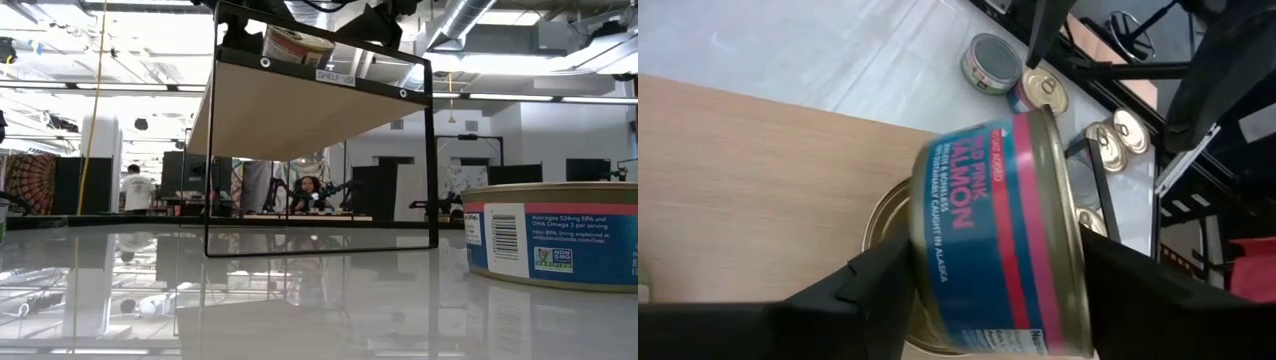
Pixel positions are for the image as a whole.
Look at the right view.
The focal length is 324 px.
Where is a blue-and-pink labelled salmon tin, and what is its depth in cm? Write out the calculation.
Location: (997, 201)
Opposite edges: (916, 256), (1079, 230)
Size in pixels = √((1079 − 916)² + (256 − 230)²) = 165 px
Real size ≈ 4.4 cm
Distance from the camera = focal length × real size ÷ size in pixels = 324 × 4.4 ÷ 165 = 8.6 cm
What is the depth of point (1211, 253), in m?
2.257
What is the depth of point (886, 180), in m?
0.189
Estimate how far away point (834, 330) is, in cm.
5.0
